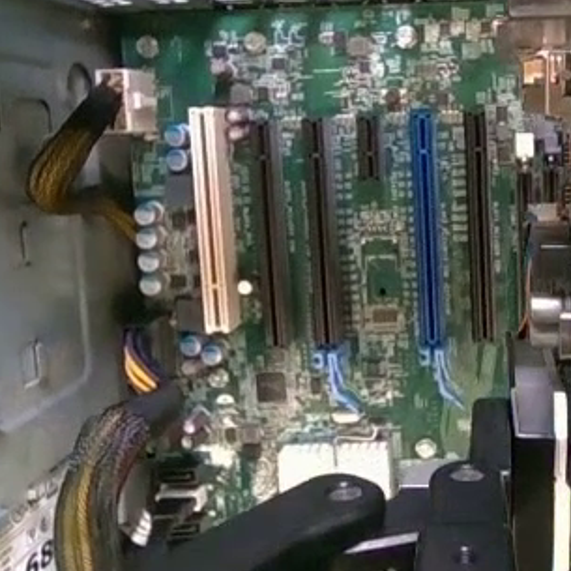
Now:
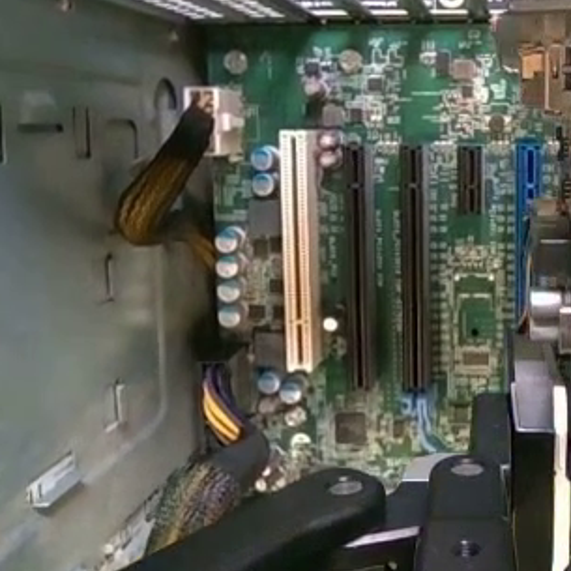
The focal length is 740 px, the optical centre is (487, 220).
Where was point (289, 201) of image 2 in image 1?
[200, 173]
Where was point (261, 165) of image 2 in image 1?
[174, 142]
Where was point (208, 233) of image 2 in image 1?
[127, 207]
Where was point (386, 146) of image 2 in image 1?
[292, 121]
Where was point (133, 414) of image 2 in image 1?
[54, 373]
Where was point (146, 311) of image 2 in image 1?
[67, 279]
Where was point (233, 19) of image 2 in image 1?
[142, 6]
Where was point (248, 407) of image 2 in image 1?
[173, 370]
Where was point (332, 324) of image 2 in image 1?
[246, 288]
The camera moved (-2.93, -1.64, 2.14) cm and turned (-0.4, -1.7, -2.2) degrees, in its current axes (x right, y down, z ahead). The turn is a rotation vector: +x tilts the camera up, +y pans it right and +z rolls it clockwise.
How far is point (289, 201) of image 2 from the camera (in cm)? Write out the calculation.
In image 1: (200, 173)
Lens distortion: small
Without the rotation = (200, 173) rotated by (0.4, 1.7, 2.2) degrees = (227, 158)
Parallax in x = 227 - 289 = -62 px
Pixels from centre = 227 - 487 = -260 px
Depth = (focal length * move right - pixels from centre * move ahead) / parallax = (740 * (-2.93) - (-260) * 2.14) / (-62) = (-2168.2 - (-556.4)) / (-62) = -1611.8 / (-62) = 26.0 cm
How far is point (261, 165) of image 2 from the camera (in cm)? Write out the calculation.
In image 1: (174, 142)
Lens distortion: small
Without the rotation = (174, 142) rotated by (0.4, 1.7, 2.2) degrees = (203, 126)
Parallax in x = 203 - 261 = -58 px
Pixels from centre = 203 - 487 = -284 px
Depth = (focal length * move right - pixels from centre * move ahead) / parallax = (740 * (-2.93) - (-284) * 2.14) / (-58) = (-2168.2 - (-607.76)) / (-58) = -1560.44 / (-58) = 26.9 cm
